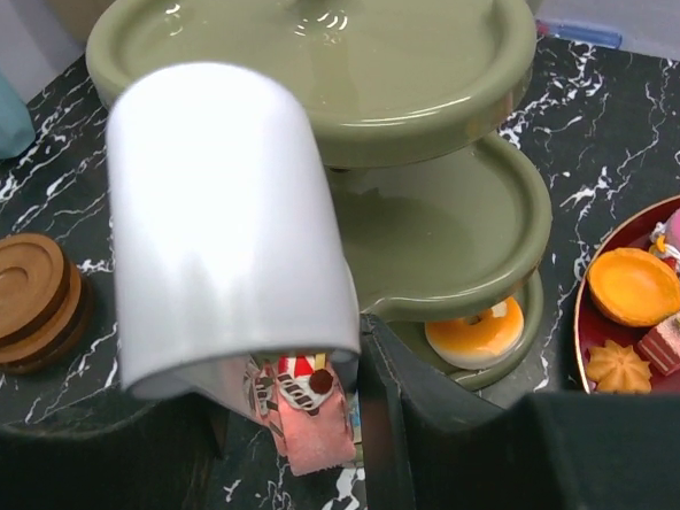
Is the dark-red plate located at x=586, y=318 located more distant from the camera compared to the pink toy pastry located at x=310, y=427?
Yes.
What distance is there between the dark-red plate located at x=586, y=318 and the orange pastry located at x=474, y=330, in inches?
Roughly 3.7 inches.
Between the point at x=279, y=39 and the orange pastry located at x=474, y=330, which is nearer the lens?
It looks like the point at x=279, y=39 is nearer.
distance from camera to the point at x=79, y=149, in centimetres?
Around 56.0 centimetres.
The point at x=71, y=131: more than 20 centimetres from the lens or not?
Yes.
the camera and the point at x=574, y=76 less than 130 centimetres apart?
Yes.
